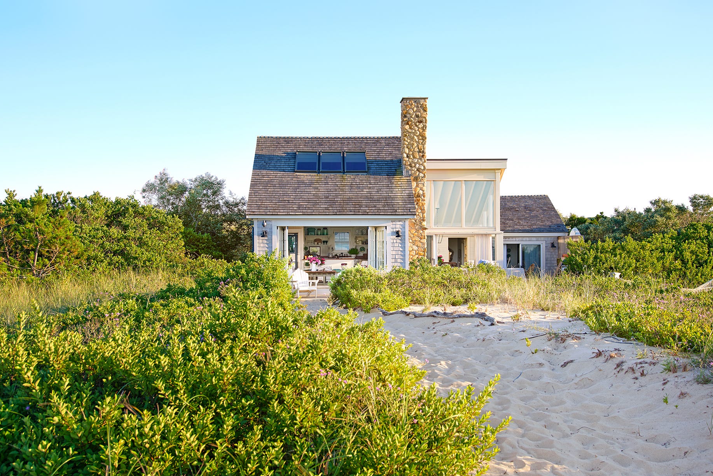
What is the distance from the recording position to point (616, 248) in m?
14.0

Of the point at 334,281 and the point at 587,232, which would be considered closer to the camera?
the point at 334,281

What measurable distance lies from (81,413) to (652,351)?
18.4 ft

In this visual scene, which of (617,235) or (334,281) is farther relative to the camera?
(617,235)

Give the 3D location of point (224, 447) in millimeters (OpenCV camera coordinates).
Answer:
(-680, 1086, 2260)

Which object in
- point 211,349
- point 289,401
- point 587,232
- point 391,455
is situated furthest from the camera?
point 587,232

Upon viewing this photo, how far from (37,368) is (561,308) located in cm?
841

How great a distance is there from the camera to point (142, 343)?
3368 millimetres

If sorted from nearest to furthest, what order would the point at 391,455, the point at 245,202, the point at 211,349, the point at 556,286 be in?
1. the point at 391,455
2. the point at 211,349
3. the point at 556,286
4. the point at 245,202

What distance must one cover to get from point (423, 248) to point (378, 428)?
1626 centimetres

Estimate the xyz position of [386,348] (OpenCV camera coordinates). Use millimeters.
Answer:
(247, 907, 3603)

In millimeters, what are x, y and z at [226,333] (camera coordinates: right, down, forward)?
(-1011, 747, 3435)

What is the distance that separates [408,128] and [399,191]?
9.83 ft

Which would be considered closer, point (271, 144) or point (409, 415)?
point (409, 415)

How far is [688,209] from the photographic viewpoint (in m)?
24.5

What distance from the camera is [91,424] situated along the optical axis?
2.16m

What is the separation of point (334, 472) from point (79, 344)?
2260 mm

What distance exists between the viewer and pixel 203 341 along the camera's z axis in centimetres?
361

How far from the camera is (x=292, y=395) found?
2.56m

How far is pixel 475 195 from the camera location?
63.9 feet

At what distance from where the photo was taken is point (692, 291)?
30.6 feet

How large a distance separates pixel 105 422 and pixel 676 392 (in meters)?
4.56

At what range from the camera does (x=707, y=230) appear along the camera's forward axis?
1426 cm
